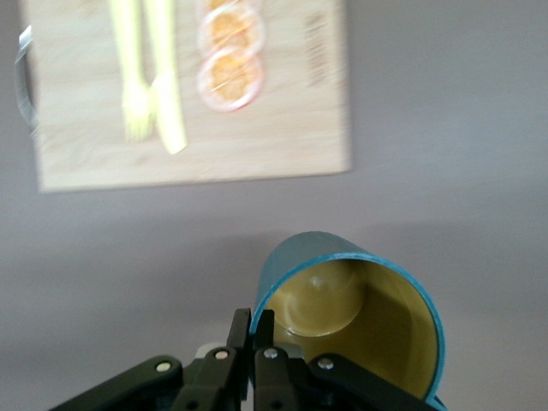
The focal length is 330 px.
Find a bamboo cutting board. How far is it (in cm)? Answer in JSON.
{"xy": [187, 95], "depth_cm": 34.0}
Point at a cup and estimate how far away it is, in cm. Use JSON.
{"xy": [352, 312], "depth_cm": 22.5}
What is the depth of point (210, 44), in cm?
32.9
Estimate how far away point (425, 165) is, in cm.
33.3
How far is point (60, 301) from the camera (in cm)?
38.1
